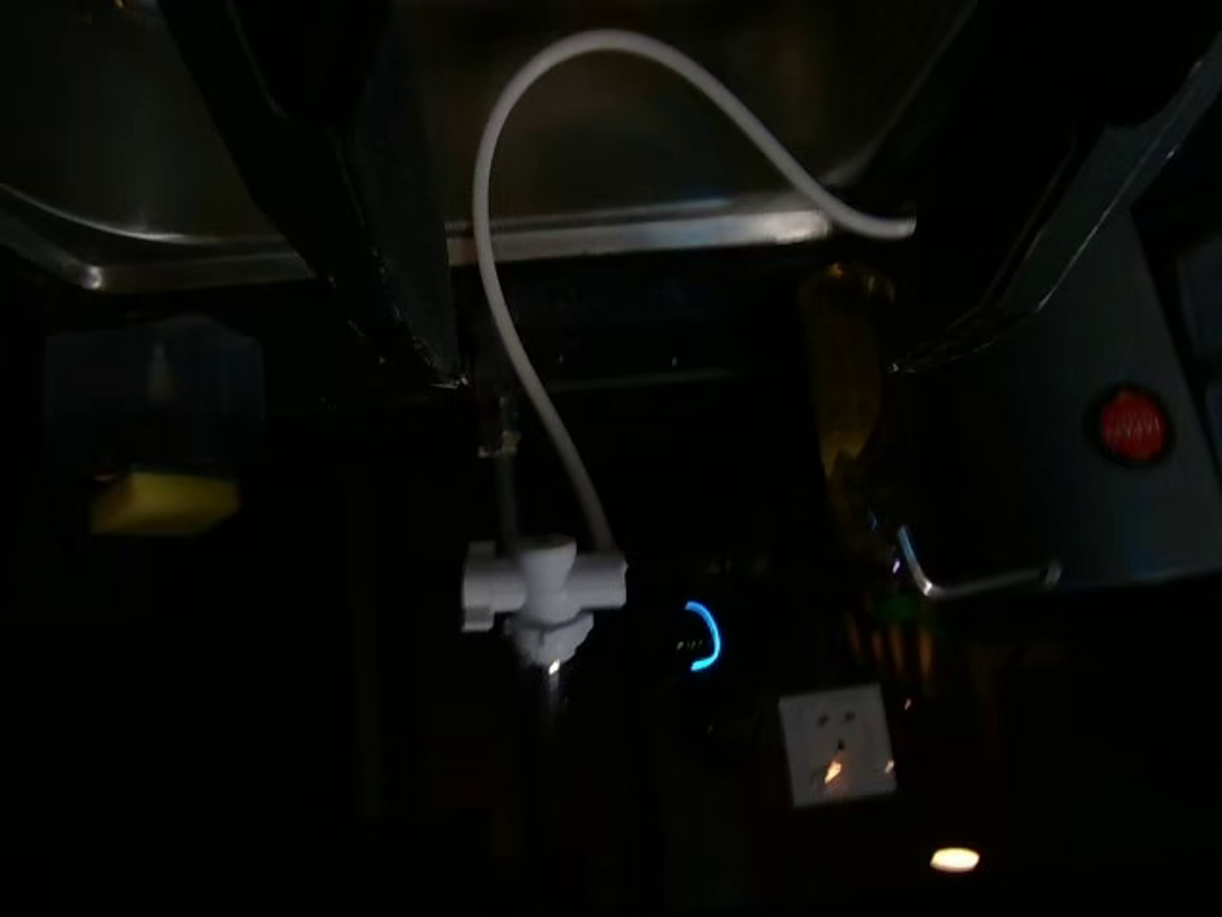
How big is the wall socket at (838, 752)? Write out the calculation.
Physical size ≈ 8.1 cm
Edge pixels: (829, 692), (846, 799)
Size in pixels = √((846 − 829)² + (799 − 692)²) = 108 px
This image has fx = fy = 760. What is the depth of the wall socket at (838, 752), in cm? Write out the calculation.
Depth = focal length × physical size / size in pixels = 760 × 8.1 / 108 = 57.0 cm
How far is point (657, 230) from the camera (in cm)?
52.6
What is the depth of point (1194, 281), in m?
0.55
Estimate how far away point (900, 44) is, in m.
0.41
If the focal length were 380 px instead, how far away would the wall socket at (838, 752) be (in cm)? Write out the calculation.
Depth = focal length × physical size / size in pixels = 380 × 8.1 / 108 = 28.5 cm
